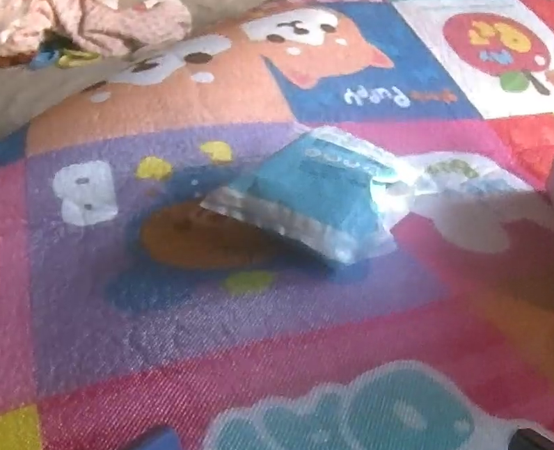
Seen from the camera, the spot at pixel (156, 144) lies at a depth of 33.8 centimetres.
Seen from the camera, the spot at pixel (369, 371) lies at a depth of 19.4 centimetres.
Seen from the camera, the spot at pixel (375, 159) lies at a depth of 27.5 centimetres.
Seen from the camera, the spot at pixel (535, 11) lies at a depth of 59.2 centimetres.
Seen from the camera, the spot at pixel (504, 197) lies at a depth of 36.6 centimetres.
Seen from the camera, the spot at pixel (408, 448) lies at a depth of 16.1 centimetres.
